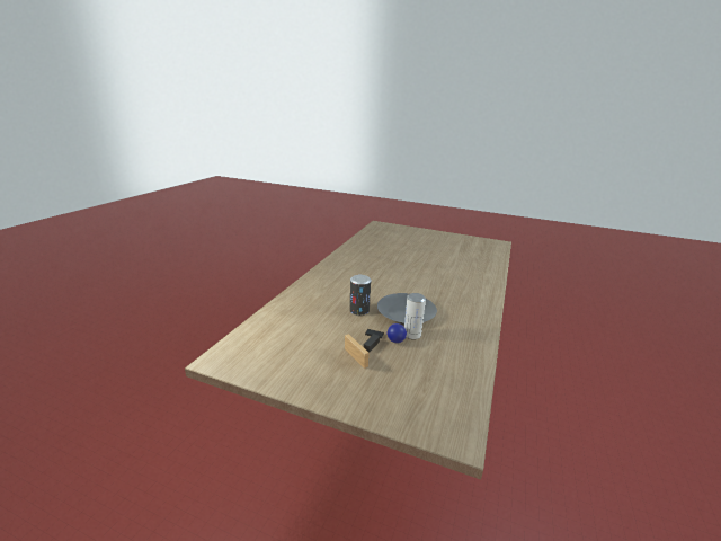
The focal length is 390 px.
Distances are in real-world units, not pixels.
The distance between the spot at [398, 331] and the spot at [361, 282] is 20.6cm.
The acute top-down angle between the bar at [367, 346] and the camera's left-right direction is 59°.
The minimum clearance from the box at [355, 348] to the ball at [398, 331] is 10.9cm.
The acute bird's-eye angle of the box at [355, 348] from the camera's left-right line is 56°.
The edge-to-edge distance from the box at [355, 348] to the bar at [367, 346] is 2.9cm.
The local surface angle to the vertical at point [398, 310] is 90°.
